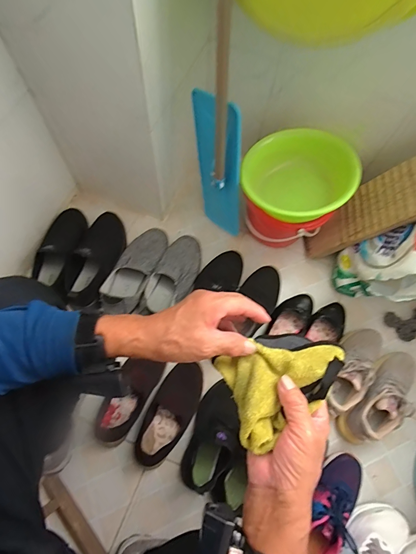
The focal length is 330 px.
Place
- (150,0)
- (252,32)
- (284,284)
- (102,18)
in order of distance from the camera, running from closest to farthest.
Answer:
1. (150,0)
2. (102,18)
3. (252,32)
4. (284,284)

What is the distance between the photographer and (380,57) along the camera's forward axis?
0.649 meters

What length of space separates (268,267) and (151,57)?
0.531 metres

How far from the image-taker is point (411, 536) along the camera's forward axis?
69.2 centimetres

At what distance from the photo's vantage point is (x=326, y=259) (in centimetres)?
92.4

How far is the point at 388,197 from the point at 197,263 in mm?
472

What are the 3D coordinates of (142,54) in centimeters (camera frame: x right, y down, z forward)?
(-9.7, -32.7, 48.6)

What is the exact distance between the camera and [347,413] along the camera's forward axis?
747mm

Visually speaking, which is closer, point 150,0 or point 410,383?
point 150,0

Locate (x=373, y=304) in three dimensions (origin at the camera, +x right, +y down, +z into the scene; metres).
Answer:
(0.437, 0.072, 0.877)

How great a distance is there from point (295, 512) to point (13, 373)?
30.2 centimetres

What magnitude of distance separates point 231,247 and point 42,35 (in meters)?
0.588

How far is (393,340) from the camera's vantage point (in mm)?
863

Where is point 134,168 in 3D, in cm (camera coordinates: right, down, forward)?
(-22.5, -33.3, 101.5)

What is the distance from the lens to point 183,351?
0.343m

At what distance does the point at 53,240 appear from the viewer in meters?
0.840

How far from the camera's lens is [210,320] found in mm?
353

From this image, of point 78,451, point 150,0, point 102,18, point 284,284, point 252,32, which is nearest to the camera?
point 150,0

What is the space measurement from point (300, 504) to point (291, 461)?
0.122 feet

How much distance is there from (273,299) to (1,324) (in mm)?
643

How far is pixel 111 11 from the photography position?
22.89 inches

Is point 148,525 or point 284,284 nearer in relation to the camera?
point 148,525

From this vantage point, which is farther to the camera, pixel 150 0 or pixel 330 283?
pixel 330 283
